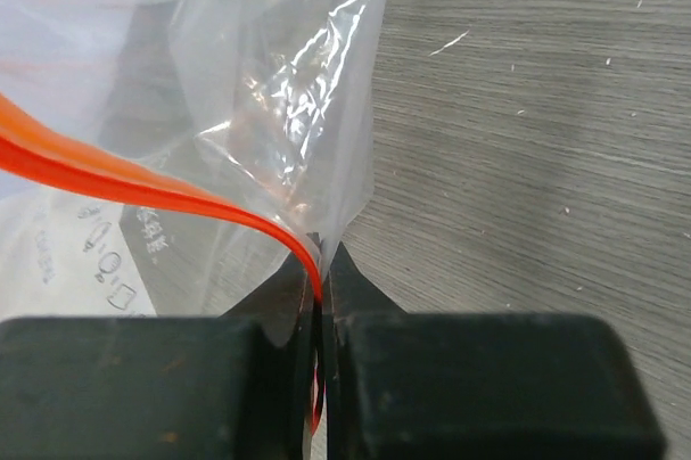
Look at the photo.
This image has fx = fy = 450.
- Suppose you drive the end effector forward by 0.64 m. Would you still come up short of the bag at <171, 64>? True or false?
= False.
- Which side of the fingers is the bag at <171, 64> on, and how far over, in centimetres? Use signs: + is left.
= 14
